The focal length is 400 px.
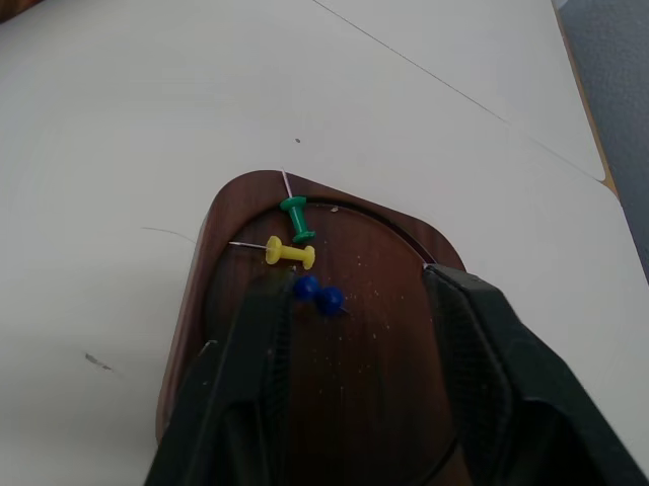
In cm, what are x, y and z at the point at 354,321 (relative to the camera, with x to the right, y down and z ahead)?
(1.1, 2.3, 11.7)

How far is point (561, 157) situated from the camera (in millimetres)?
283

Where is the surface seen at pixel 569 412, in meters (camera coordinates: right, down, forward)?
(0.034, 0.023, 0.054)

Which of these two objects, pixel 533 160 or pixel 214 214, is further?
pixel 533 160

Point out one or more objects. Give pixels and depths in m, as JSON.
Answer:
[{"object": "dark brown tray", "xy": [218, 217], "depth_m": 0.124}]

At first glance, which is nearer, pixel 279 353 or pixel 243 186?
pixel 279 353

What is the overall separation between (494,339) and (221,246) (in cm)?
7.9

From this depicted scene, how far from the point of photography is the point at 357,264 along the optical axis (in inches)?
5.00

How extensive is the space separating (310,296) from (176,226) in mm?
50

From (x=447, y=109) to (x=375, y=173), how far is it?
92 mm

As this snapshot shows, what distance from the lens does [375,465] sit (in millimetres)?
105

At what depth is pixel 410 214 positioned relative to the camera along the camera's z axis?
7.20 inches

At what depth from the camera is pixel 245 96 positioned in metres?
0.166

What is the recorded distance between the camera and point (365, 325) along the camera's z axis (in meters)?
0.118

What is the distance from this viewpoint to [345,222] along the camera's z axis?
0.131 meters

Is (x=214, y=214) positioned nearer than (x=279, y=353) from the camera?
No

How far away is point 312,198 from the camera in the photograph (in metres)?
0.134

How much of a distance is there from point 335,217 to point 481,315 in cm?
7.0
